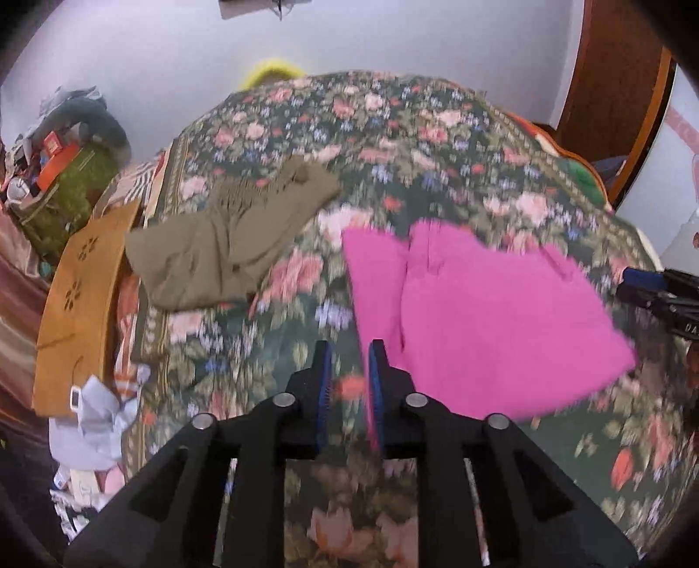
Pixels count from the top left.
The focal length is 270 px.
Query: Find the distance between the dark green floral bedspread at <393, 144> and the camera.
Result: 375 millimeters.
Query: Which is more close to camera, the bright pink folded pants at <480, 315> or the olive-green crumpled garment at <227, 244>?
Result: The bright pink folded pants.
Query: Point <403, 493> or point <221, 261>: which one is farther away from the camera?
Result: Point <221, 261>.
Query: For this image, determine the depth of point <531, 277>.
Result: 202 millimeters.
Query: Estimate the depth separation of point <135, 381> relative to point <468, 365>.
Result: 152 millimeters.
Query: How much distance separates the camera from point <310, 95>?
Result: 507 millimeters.
Query: depth of point <231, 348>
Result: 293 millimeters.
